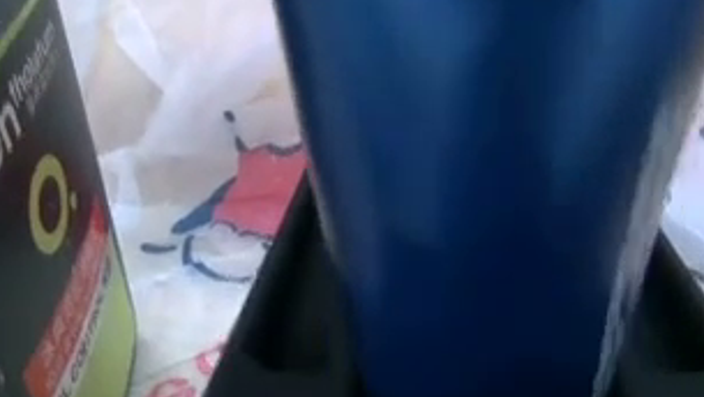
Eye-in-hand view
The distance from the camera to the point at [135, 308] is 0.184 m.
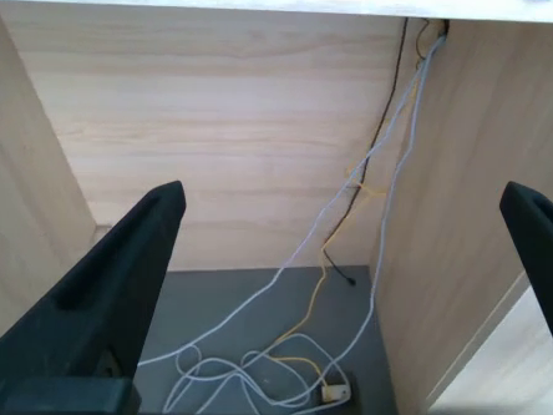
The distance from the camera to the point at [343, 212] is 1.046 m.
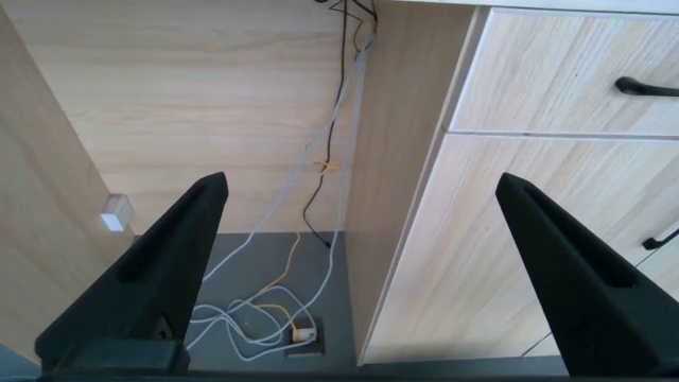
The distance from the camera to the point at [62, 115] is 0.838 m.
